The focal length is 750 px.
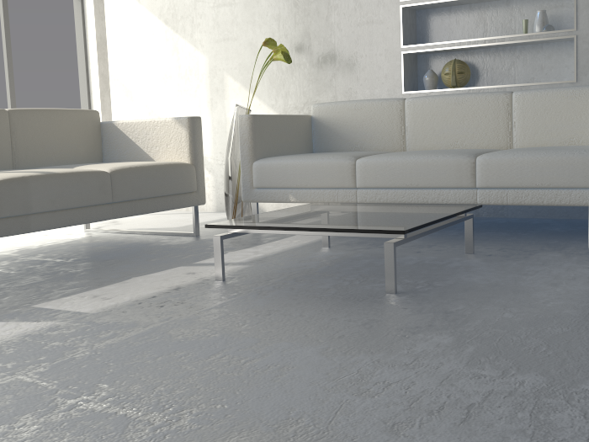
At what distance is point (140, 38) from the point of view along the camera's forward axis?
507 cm

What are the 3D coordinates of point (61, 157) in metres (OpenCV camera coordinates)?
(-1.15, -0.32, 3.72)

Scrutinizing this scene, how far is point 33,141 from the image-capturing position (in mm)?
3574

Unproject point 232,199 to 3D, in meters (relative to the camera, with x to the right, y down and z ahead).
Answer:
(-0.35, -0.12, 4.22)

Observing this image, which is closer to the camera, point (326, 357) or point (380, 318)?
point (326, 357)

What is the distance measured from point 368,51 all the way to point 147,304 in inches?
98.5

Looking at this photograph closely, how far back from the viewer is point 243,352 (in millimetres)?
1678

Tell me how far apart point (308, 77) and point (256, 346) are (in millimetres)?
2967

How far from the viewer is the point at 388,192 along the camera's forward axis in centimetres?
337

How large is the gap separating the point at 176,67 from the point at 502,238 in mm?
2660

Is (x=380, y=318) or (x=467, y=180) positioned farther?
(x=467, y=180)

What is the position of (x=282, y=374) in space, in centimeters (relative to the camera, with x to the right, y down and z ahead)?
(-2, 31, 151)

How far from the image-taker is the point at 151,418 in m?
1.31

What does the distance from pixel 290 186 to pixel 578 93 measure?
1.42m

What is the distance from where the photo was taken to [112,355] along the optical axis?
1701 mm

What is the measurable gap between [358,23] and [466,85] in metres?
0.71

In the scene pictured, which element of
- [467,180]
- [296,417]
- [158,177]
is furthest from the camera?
[158,177]

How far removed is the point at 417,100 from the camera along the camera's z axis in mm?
3870

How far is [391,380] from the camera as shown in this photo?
144 centimetres

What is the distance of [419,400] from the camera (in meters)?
1.33

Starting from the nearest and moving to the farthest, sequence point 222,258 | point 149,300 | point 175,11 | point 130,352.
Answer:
point 130,352 < point 149,300 < point 222,258 < point 175,11

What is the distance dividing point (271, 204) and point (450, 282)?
246 cm
